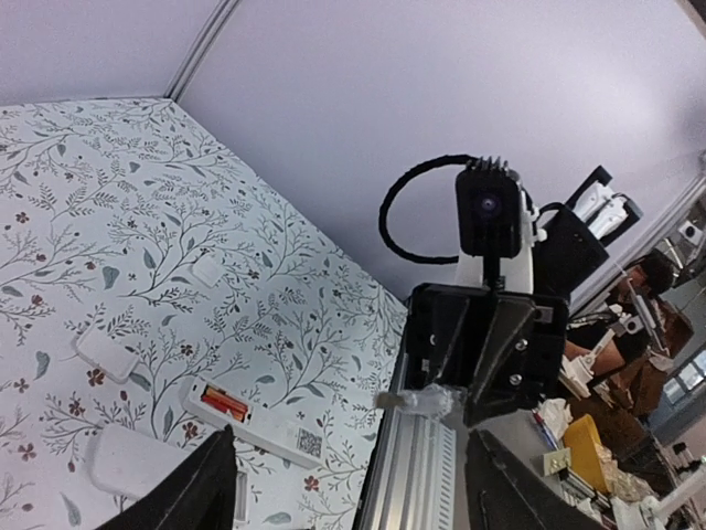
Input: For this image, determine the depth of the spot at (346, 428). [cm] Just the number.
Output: 41.8
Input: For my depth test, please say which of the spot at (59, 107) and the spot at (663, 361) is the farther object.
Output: spot at (663, 361)
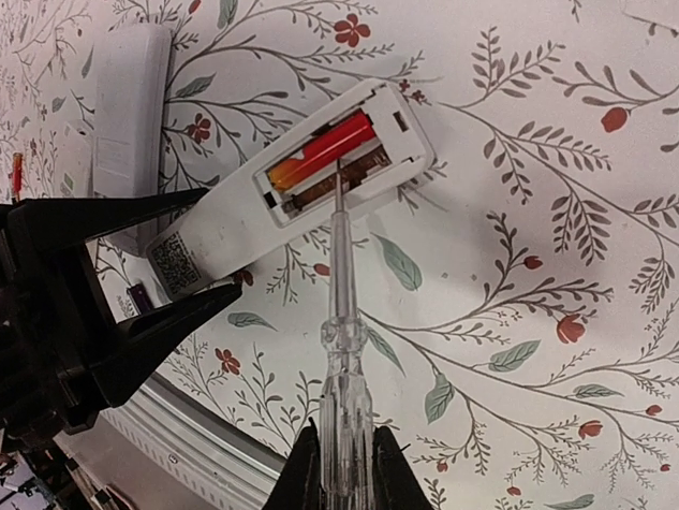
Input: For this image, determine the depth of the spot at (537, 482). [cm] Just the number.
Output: 14.5
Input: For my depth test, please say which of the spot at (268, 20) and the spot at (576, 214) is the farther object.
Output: spot at (268, 20)
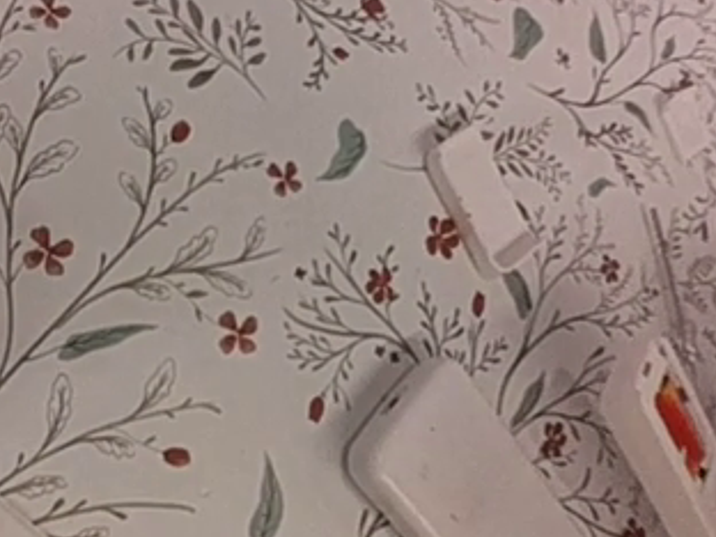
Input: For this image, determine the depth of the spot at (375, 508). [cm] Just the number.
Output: 25.2
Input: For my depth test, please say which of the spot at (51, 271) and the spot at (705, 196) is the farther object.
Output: spot at (705, 196)
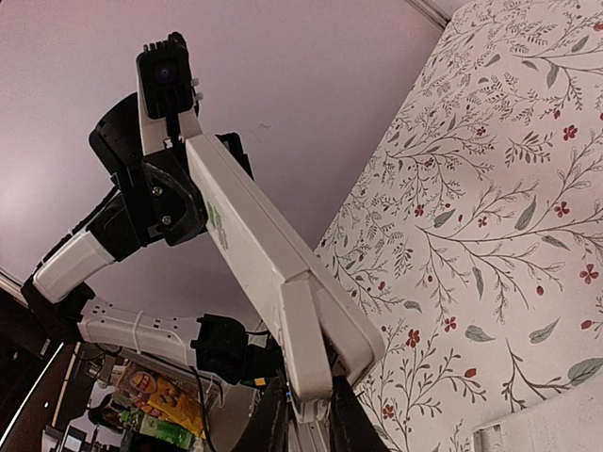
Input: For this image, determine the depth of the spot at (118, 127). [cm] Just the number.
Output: 25.3
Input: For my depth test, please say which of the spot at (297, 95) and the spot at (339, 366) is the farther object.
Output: spot at (297, 95)
